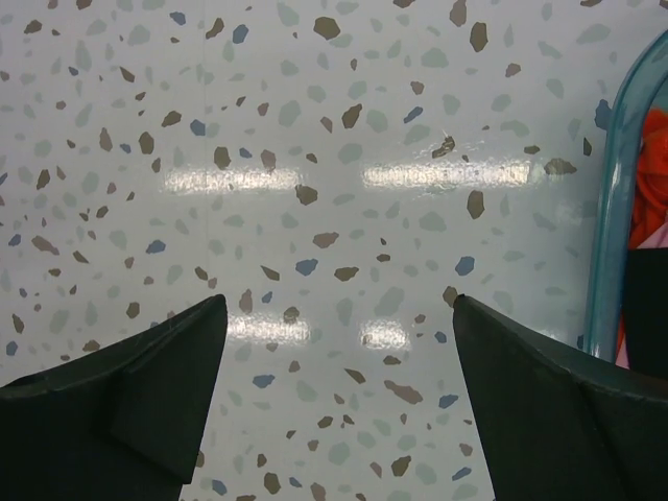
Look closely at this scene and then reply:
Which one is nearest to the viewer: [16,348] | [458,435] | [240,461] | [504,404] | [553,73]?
[504,404]

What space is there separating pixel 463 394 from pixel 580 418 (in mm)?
254

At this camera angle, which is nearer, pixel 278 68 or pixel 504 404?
pixel 504 404

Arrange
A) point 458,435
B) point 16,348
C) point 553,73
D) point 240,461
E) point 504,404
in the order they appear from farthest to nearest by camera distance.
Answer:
1. point 16,348
2. point 240,461
3. point 458,435
4. point 553,73
5. point 504,404

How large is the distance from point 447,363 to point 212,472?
0.737 feet

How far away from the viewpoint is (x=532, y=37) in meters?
0.284

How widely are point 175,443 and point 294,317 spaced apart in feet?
0.745

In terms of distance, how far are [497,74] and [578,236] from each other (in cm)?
12.8

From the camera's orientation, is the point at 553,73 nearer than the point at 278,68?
Yes

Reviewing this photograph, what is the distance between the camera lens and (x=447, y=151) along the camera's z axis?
0.300m

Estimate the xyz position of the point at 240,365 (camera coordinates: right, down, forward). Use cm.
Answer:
(-8.5, 9.1, 34.3)

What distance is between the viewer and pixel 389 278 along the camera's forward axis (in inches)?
12.36

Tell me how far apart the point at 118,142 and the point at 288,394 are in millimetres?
259

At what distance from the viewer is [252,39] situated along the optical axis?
1.058 feet

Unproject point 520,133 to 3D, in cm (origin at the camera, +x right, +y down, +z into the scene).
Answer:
(12.6, -8.8, 29.0)

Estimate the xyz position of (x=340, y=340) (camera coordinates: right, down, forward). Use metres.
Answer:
(-0.001, 0.066, 0.325)

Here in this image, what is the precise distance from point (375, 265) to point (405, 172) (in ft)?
0.241

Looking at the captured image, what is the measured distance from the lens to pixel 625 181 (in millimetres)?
204

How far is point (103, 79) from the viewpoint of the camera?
0.350 m

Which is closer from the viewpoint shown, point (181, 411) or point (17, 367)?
point (181, 411)

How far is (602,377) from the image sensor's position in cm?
7.3

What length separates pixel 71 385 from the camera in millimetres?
67

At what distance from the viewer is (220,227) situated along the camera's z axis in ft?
1.109
